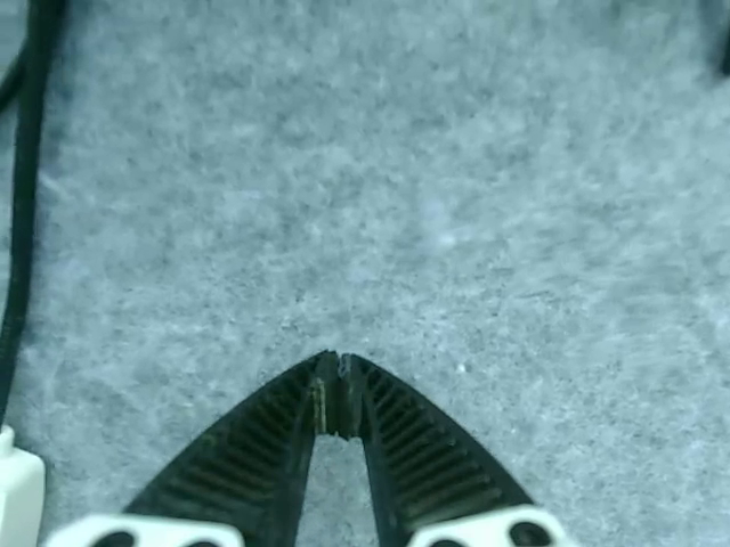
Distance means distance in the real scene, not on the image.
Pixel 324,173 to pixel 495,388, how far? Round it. about 0.07 metres
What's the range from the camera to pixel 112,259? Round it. about 0.14 metres
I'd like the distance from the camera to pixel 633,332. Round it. about 0.13 metres
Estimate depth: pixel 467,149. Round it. about 0.13 metres
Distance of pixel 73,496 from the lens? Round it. about 0.15 metres
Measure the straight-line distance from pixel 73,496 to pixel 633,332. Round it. about 0.17 metres
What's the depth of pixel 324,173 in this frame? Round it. about 0.13 metres
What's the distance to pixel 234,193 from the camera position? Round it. about 0.13 metres
